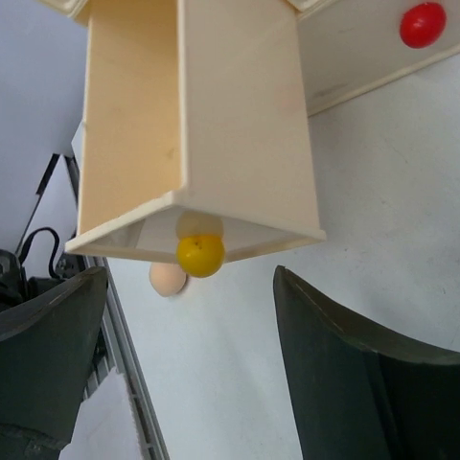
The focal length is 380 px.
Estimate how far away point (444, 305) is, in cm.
18.1
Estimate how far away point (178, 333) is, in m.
0.335
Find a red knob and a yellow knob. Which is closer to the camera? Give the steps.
Red knob: pixel (423, 23), depth ≈ 17.0 cm
Yellow knob: pixel (199, 253), depth ≈ 14.2 cm
Compare the depths: 14.2 < 17.0
Closer: yellow knob
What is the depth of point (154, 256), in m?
0.170
